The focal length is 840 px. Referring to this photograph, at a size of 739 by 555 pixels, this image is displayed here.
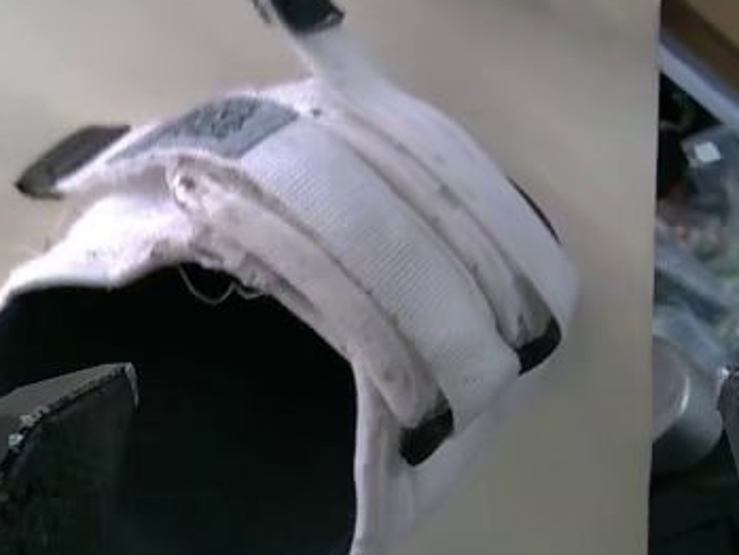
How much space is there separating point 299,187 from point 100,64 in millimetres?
99

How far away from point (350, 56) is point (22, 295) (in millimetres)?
81

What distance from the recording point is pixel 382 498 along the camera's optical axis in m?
0.14

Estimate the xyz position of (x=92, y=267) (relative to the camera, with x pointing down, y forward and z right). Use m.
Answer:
(-0.002, 0.148, -0.050)

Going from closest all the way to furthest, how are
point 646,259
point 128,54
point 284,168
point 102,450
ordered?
point 102,450 < point 284,168 < point 128,54 < point 646,259

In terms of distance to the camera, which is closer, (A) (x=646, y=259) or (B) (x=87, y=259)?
(B) (x=87, y=259)

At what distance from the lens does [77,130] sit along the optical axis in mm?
197

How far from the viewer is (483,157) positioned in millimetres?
175

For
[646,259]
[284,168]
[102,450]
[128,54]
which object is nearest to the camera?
[102,450]

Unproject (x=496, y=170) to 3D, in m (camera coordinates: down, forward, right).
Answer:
(-0.022, 0.176, 0.026)

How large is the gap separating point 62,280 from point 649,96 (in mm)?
289

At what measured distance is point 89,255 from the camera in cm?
15.0

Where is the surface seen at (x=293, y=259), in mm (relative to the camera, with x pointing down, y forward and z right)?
(-3, 134, -12)

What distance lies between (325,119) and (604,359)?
14.5 centimetres

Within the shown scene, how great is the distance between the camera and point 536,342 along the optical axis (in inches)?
6.36

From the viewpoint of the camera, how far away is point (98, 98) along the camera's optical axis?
0.672ft

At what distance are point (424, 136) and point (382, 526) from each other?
0.244 feet

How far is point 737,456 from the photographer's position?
3.86 inches

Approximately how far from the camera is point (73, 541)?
7.7 centimetres

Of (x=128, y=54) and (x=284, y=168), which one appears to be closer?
(x=284, y=168)

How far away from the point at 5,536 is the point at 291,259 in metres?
0.07

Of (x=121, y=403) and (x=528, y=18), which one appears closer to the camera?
(x=121, y=403)

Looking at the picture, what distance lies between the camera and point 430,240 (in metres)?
0.15
